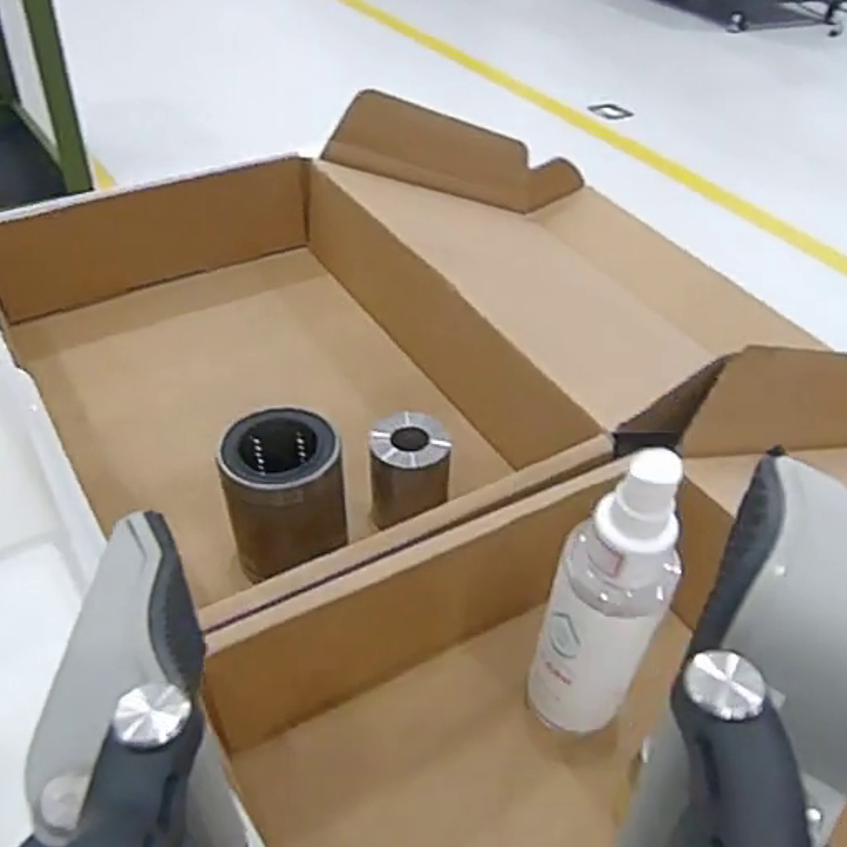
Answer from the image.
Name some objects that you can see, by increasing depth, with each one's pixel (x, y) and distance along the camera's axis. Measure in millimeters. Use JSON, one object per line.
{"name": "white spray bottle", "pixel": [619, 574], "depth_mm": 266}
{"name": "small metal cylinder", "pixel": [280, 469], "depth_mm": 352}
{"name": "small metal cylinder", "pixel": [410, 451], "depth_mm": 383}

